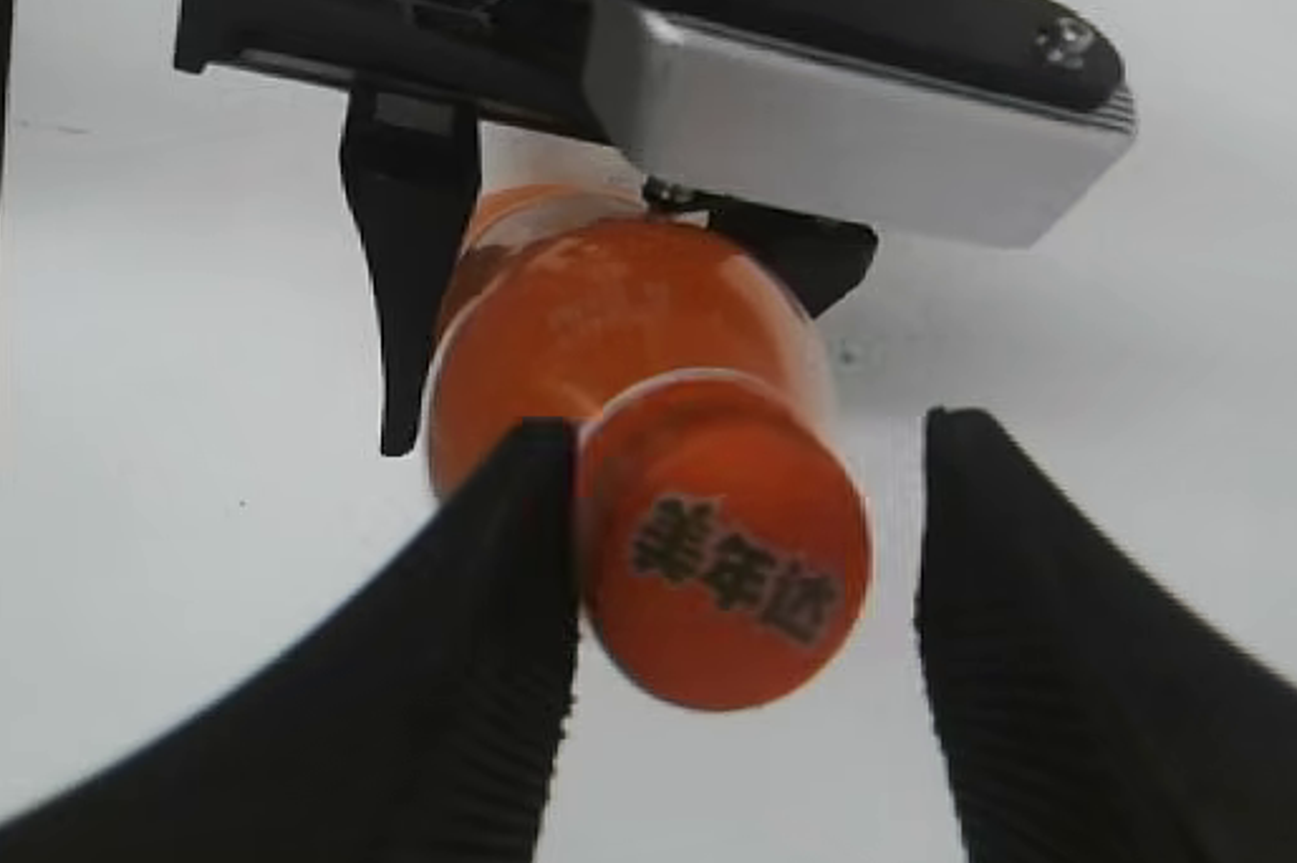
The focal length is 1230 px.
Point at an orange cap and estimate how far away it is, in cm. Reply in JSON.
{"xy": [722, 521], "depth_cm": 12.1}
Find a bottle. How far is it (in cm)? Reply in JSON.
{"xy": [599, 314], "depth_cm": 15.9}
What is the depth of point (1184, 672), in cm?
7.6
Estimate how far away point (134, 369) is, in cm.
33.7
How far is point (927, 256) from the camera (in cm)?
37.8
